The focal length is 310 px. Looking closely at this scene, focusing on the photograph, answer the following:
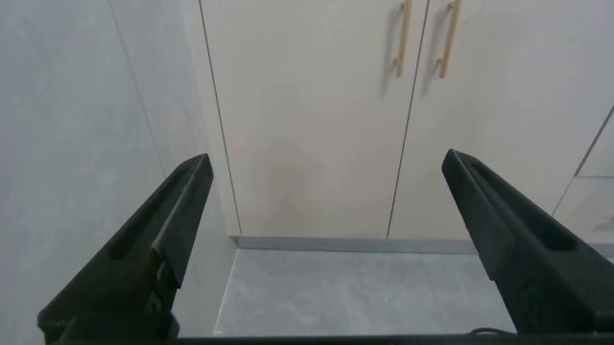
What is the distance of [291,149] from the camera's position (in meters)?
0.724

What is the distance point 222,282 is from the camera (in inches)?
32.80

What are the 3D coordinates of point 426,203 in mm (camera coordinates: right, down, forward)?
(308, 72, 810)

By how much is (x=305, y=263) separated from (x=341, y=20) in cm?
65.8

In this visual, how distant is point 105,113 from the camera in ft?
1.284

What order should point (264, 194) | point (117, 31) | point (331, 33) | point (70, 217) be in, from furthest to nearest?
point (264, 194) → point (331, 33) → point (117, 31) → point (70, 217)

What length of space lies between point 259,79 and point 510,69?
1.632ft

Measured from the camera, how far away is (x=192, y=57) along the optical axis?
0.615 meters

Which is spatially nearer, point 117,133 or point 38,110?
point 38,110

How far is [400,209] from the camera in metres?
0.822

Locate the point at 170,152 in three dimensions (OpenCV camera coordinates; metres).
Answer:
(-0.241, -0.041, 0.552)

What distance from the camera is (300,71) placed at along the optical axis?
2.049 feet

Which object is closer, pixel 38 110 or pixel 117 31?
pixel 38 110

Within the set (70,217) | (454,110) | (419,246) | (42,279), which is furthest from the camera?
(419,246)

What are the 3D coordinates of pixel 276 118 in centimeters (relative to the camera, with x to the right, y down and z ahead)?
(-6.6, -12.5, 68.3)

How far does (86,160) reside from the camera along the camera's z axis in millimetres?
362

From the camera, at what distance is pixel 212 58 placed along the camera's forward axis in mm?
617

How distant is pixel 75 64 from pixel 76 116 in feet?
0.187

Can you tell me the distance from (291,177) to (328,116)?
18.2cm

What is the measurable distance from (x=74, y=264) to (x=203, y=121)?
40.7 cm

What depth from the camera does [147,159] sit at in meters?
0.484

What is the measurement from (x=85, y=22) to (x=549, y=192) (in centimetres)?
98.1

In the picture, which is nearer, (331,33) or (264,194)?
(331,33)
